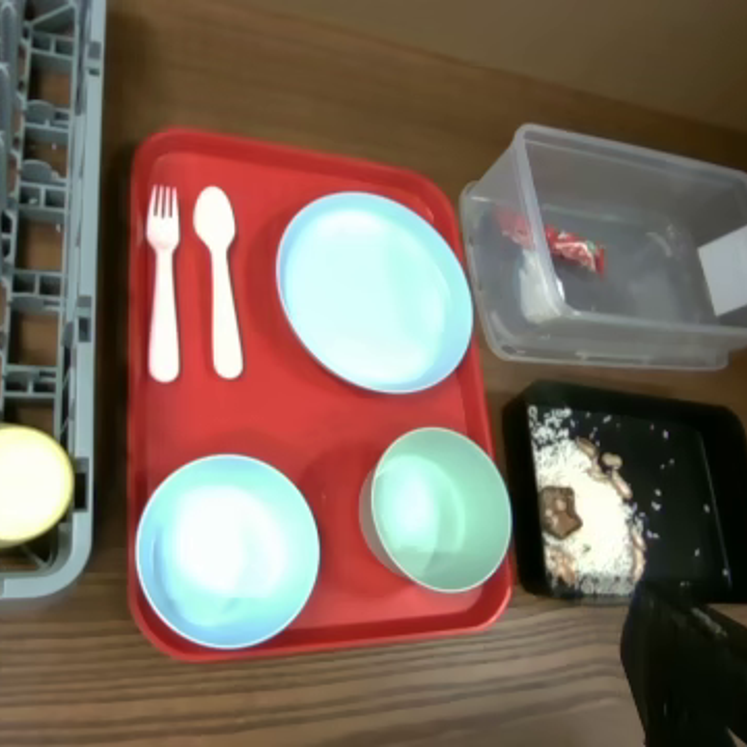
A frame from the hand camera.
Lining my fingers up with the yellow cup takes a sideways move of 14.8 cm to the left.
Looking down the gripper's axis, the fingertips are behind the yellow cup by 20.2 cm.
